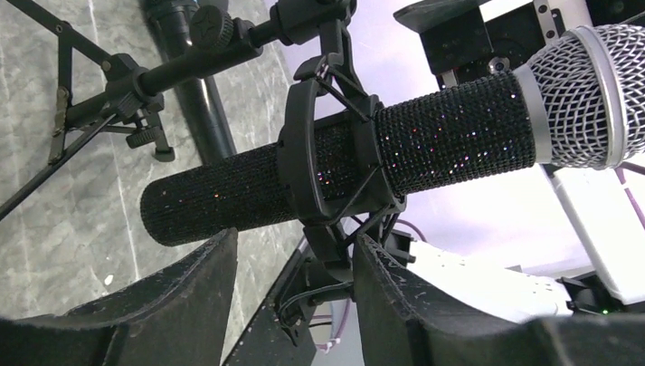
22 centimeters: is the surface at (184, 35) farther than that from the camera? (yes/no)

yes

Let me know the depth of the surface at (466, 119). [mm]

145

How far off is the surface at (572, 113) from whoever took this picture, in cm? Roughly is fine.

14

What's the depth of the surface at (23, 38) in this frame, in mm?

258

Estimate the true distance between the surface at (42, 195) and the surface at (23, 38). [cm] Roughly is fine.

11

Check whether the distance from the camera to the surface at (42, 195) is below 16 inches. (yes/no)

yes

